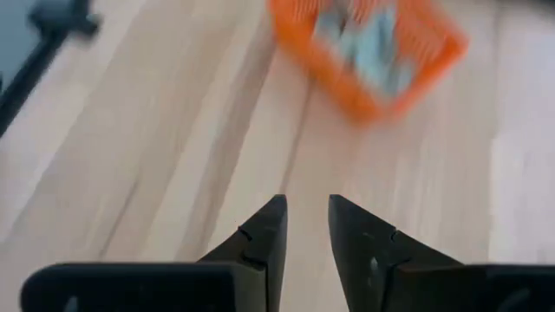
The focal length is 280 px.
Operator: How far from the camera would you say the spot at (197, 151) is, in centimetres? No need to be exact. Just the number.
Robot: 23
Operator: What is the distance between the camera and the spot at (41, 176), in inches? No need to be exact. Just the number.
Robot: 8
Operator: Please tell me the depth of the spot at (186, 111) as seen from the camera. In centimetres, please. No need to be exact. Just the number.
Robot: 24
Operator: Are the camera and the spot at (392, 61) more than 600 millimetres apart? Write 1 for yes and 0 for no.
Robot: 0
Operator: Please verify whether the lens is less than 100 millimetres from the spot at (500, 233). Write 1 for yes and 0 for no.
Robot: 0
